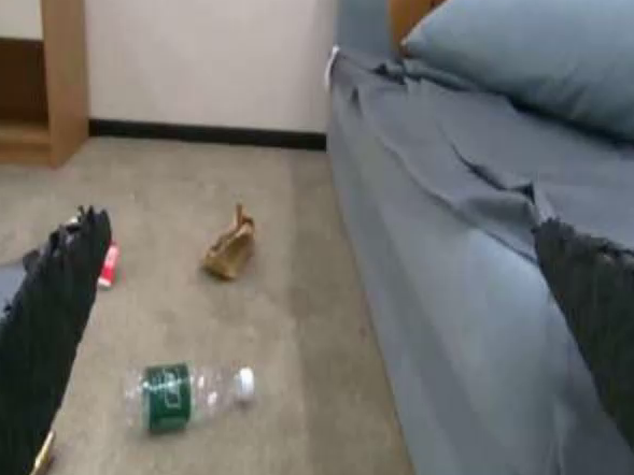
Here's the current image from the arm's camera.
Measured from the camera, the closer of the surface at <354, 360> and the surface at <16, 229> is the surface at <354, 360>.
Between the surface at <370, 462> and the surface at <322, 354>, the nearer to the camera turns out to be the surface at <370, 462>.
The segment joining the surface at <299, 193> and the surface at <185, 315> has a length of 63 cm.
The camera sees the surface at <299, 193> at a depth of 150 cm.
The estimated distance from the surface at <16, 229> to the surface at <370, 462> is 89 cm.
